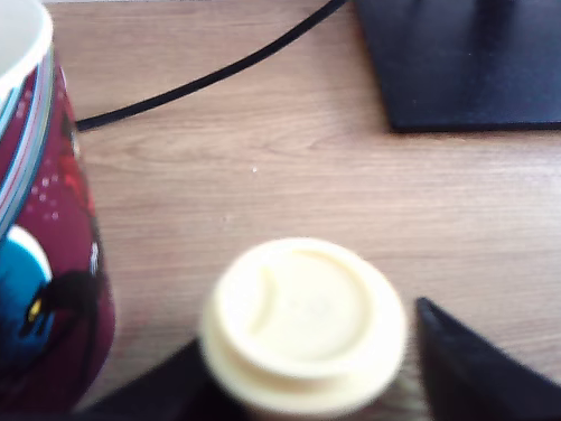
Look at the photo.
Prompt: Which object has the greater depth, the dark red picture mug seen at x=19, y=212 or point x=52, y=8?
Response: Point x=52, y=8 lies farther out.

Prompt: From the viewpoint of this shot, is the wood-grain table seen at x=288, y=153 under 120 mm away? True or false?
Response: false

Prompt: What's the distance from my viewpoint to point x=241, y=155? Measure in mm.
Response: About 202 mm from the camera.

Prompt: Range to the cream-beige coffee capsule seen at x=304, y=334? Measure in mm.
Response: That's 77 mm.

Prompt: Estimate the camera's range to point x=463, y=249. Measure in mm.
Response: About 161 mm.

